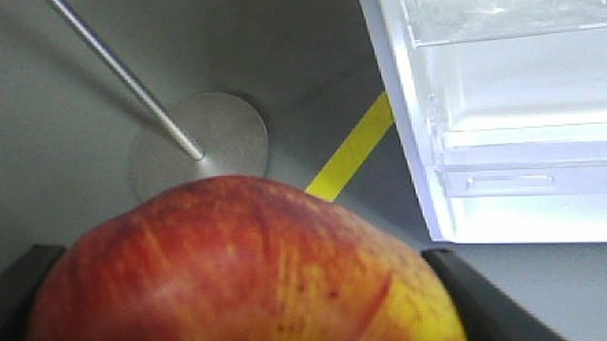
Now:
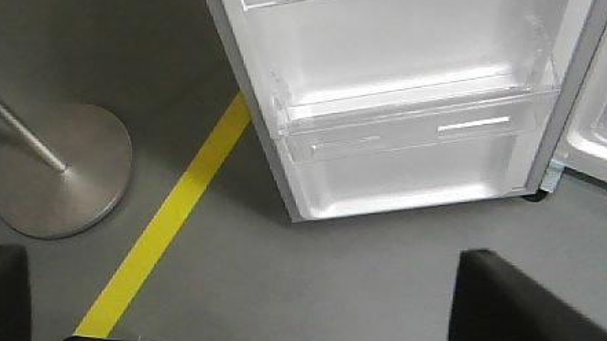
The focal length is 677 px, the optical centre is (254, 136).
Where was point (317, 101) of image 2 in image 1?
[477, 128]
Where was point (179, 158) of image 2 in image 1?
[315, 158]
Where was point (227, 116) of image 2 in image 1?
[368, 117]
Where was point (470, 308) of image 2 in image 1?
on the gripper
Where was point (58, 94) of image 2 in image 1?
[199, 81]
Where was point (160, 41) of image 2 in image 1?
[303, 34]
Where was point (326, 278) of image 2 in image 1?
hidden
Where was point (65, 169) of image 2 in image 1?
[201, 158]
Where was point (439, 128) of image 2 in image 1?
out of view
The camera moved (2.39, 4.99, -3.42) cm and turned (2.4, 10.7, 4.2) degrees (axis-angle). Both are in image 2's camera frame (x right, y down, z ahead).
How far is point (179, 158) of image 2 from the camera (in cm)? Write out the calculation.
Match in image 1: (315, 158)
Lens distortion: small
With the camera's turn undone = (315, 158) rotated by (-2.4, -10.7, -4.2) degrees = (191, 187)
Shift in y = 187 - 158 = 29 px
Pixels from centre = 187 - 136 = 51 px
Depth = (focal length * move down - pixels from centre * move ahead) / shift = (677 * 4.99 - 51 * (-3.42)) / 29 = (3378.23 - (-174.42)) / 29 = 3552.65 / 29 = 122.5 cm
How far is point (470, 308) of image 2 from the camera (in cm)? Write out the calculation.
Match in image 1: it moves with the camera, so can't triangulate
Depth by eye ~ 11.4 cm
